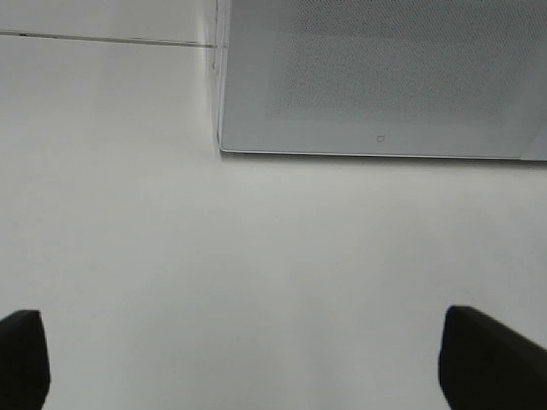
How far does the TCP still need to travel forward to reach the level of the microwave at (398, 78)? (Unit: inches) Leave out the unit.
14.8
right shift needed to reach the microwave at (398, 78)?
Yes
